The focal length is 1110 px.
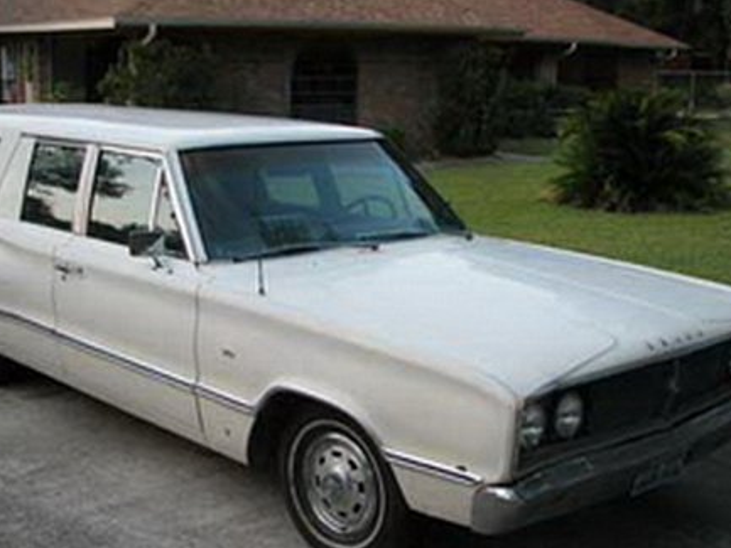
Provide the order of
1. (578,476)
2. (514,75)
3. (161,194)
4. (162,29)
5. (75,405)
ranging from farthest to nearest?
(514,75), (162,29), (75,405), (161,194), (578,476)

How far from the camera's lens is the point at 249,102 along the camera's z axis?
2078 cm

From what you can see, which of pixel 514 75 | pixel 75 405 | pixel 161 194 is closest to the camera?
pixel 161 194

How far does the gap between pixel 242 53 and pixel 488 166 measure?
5.18 metres

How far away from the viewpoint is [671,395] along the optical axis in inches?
169

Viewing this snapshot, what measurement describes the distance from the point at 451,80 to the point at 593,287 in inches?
726

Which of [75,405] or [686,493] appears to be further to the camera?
[75,405]

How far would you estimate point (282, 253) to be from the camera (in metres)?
4.95

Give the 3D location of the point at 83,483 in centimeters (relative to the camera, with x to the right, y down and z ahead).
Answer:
(-132, 98, 515)

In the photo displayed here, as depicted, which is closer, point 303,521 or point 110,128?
point 303,521

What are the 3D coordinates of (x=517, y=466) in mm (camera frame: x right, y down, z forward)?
(507, 644, 3723)

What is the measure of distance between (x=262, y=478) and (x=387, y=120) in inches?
700

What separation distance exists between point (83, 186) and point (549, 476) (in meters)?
2.95

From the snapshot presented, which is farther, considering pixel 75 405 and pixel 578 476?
pixel 75 405

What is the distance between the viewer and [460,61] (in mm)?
22517

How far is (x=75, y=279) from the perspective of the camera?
541 centimetres

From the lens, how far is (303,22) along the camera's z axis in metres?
20.2

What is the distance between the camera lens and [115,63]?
2241cm

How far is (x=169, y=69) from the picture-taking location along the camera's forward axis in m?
18.9

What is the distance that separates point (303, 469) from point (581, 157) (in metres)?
11.9

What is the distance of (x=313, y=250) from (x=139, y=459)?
144 centimetres

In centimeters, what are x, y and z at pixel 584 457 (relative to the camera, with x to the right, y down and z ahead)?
(78, 65, 395)

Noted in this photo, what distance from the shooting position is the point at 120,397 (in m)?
5.24
